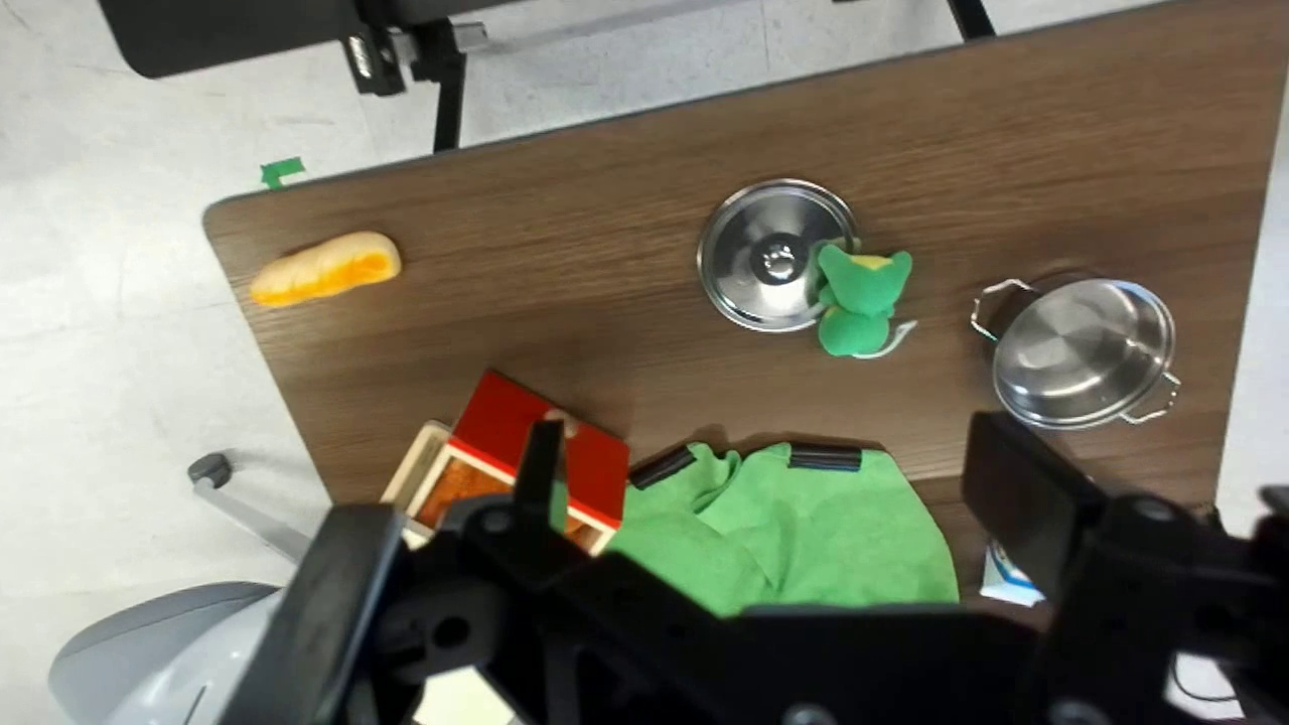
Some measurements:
(1) To get the green plush toy centred in the shot as soon as possible, should the camera turn left or right?
[a] right [b] left
Solution: a
(2) Which side edge of the frame is the green plush toy farthest from: right or left?
[a] right [b] left
Solution: b
